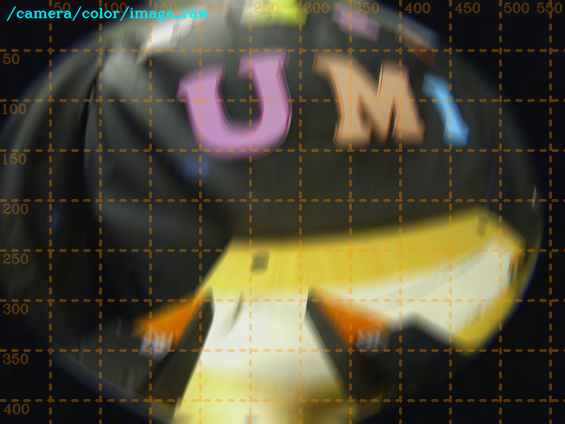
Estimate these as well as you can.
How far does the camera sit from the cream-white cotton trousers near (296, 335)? around 0.248 m
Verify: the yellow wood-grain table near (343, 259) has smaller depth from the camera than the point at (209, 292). no
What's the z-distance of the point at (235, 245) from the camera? around 0.607 m
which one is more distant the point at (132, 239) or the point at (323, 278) the point at (132, 239)
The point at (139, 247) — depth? around 0.509 m
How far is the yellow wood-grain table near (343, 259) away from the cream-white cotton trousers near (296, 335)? around 0.265 m
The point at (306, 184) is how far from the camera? around 0.489 m
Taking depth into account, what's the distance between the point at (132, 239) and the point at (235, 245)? around 0.377 m
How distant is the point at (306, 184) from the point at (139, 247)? around 0.603 m
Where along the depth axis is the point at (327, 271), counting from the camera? around 0.427 m
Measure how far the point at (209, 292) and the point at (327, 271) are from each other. around 0.291 m
